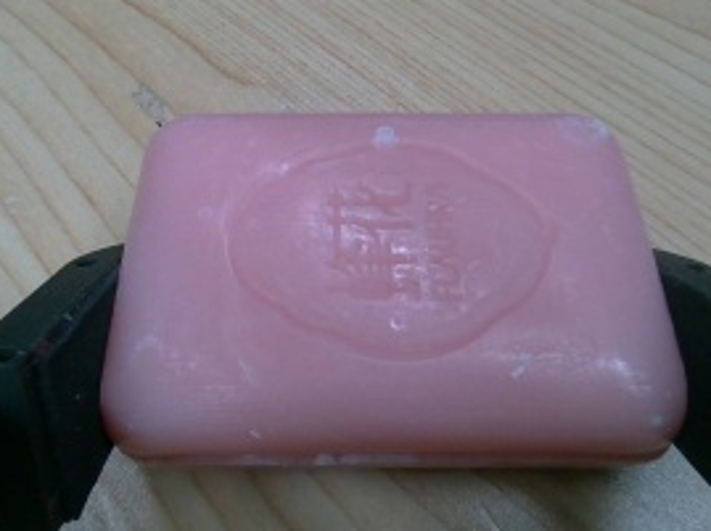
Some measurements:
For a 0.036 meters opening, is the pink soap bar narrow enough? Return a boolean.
False

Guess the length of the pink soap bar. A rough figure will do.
Probably 0.07 meters.

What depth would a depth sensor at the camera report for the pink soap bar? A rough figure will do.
Approximately 0.07 meters.

